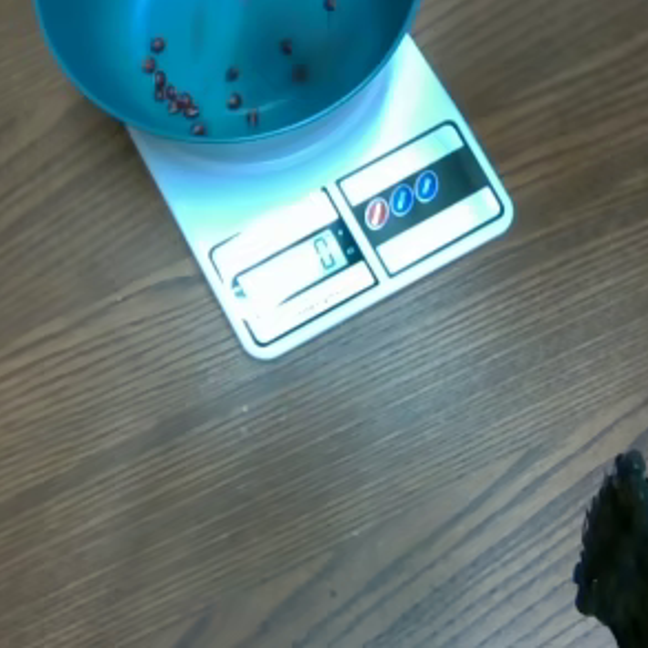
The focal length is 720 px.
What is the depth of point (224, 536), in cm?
35.2
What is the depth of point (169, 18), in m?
0.37
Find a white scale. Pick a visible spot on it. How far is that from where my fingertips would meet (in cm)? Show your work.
Where the fingertips would meet: at (251, 506), depth ≈ 9.5 cm
White scale: at (328, 208), depth ≈ 36.0 cm
Ahead = object depth − fingertip depth = 36.0 − 9.5 = 26.5 cm
Right of the fingertips ≈ 3.5 cm
Down from the fingertips ≈ -5.5 cm
Total distance = √(ahead² + right² + down²) = √(26.5² + 3.5² + (-5.5)²) = 27.3 cm
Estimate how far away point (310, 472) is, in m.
0.35
